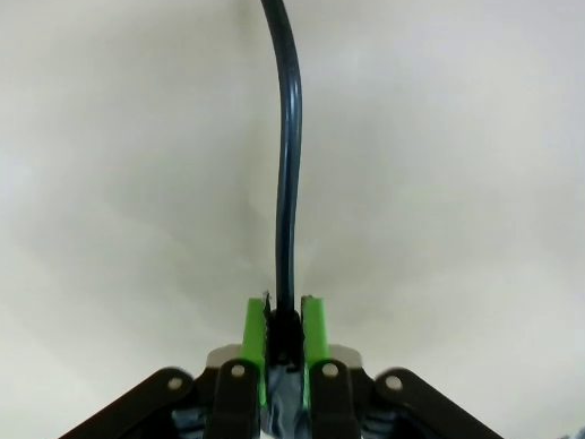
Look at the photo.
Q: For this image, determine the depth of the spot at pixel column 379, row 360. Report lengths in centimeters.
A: approximately 21 centimeters
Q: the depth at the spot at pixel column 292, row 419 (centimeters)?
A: approximately 13 centimeters
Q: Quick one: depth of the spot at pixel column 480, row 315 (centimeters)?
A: approximately 20 centimeters
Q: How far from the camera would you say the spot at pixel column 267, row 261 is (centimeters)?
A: approximately 18 centimeters
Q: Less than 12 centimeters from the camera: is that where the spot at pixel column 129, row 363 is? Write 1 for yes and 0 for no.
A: 0
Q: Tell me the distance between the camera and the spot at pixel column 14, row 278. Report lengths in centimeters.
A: approximately 18 centimeters
